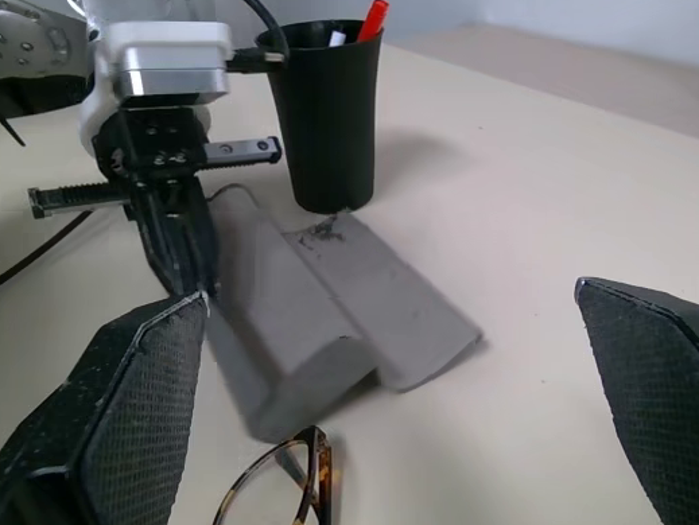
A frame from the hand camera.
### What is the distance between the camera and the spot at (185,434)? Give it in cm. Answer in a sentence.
The spot at (185,434) sits about 8.5 centimetres away.

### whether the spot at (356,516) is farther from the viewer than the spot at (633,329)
Yep

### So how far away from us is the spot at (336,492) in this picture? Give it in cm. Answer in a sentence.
I'd estimate 19.9 centimetres.

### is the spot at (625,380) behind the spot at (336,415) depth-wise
Nope

